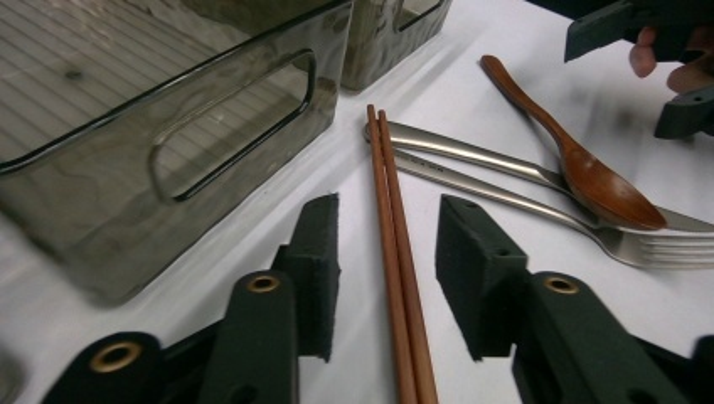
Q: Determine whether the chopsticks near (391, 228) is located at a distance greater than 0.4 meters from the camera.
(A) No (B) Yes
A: (A)
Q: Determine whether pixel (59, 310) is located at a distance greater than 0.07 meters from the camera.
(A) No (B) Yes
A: (B)
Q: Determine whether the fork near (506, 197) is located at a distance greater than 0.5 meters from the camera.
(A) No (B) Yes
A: (A)
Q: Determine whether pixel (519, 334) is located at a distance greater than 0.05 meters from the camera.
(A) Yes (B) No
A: (A)
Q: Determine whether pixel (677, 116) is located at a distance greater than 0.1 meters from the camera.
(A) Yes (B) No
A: (A)
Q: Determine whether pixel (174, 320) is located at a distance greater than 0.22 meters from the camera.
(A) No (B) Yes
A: (A)
